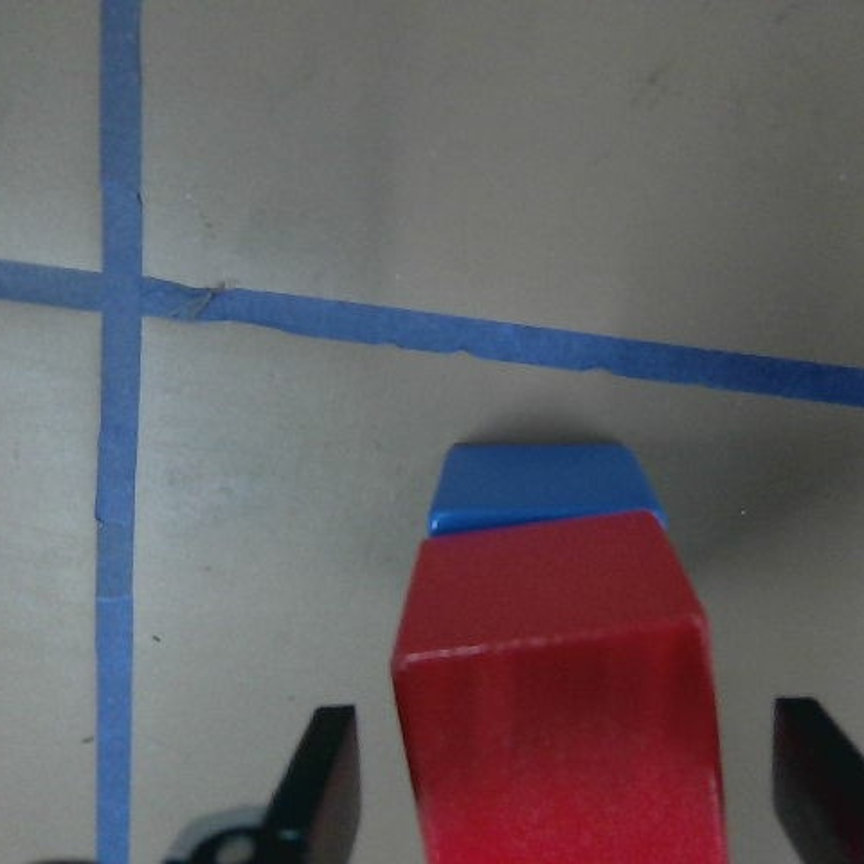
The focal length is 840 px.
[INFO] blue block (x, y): (x=544, y=486)
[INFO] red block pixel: (x=551, y=692)
